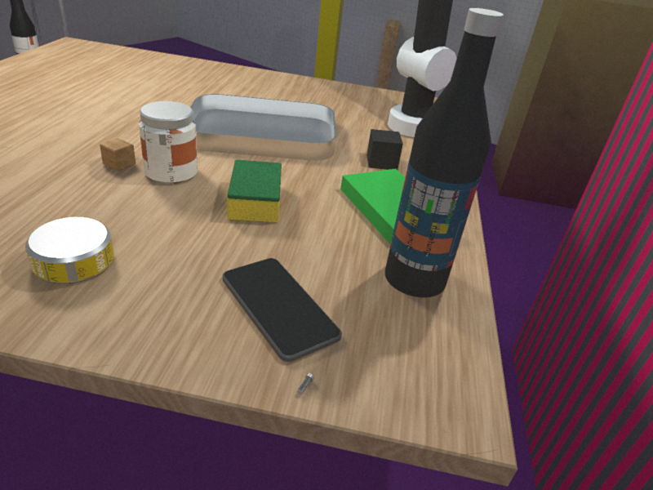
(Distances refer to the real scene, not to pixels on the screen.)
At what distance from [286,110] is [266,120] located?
5.2 cm

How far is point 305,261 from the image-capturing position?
62.0 centimetres

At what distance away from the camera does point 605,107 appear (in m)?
2.153

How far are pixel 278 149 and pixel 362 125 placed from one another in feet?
0.783

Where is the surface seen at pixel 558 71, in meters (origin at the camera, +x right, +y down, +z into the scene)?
(0.968, -0.723, 2.107)

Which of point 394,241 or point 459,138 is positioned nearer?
point 459,138

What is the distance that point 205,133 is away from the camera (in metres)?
0.818

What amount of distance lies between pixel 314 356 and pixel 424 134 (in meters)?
0.243

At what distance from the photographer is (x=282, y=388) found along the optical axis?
0.461m

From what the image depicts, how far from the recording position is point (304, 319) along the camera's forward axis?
0.525 meters

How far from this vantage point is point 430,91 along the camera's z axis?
0.944 metres

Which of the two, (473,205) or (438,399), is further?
(473,205)

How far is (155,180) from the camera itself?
0.729 metres

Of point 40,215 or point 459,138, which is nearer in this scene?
point 459,138

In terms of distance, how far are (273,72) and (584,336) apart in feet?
3.087

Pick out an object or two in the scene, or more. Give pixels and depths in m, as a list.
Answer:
- jar (168, 141): 0.694 m
- block (117, 153): 0.738 m
- cube (384, 149): 0.831 m
- sponge (255, 191): 0.667 m

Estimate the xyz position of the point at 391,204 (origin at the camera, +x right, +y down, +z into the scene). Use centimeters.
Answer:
(9.1, -5.6, 70.5)

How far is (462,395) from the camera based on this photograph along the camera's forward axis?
47.6 cm
